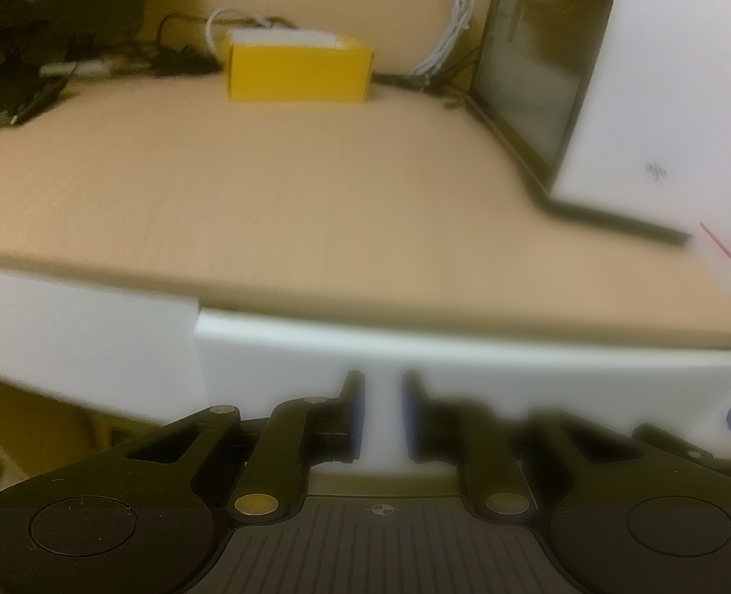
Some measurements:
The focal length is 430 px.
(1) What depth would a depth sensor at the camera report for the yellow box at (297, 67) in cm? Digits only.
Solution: 45.2
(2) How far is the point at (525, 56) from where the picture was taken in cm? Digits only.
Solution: 37.6
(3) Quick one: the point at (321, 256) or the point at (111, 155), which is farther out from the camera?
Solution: point at (111, 155)
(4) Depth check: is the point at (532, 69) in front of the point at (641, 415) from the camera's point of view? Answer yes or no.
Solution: No
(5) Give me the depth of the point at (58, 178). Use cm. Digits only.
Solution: 29.1
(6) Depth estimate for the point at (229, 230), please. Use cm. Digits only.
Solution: 27.0
